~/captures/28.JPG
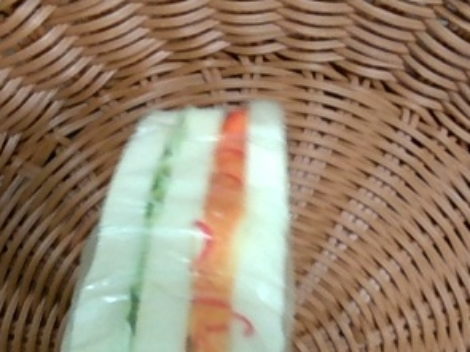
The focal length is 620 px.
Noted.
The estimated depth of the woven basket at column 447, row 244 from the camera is 22.3 centimeters.
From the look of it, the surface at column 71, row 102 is 21.0 centimeters from the camera.
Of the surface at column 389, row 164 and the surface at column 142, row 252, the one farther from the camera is the surface at column 389, row 164.
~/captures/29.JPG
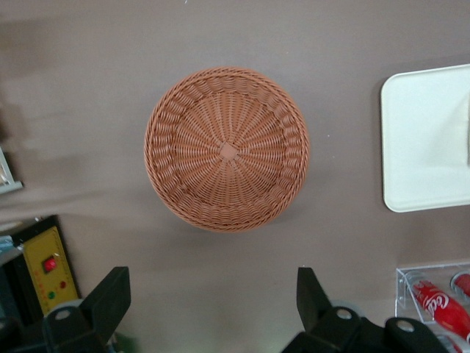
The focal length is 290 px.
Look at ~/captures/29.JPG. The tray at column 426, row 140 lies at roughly 54.6 centimeters from the camera.
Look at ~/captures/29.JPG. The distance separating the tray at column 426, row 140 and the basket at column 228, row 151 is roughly 38.2 centimeters.
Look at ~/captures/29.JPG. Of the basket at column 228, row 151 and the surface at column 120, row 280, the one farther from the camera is the basket at column 228, row 151.
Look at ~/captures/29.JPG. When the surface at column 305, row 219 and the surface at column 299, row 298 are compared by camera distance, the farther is the surface at column 305, row 219.
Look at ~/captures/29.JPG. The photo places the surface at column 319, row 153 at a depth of 55.7 centimeters.
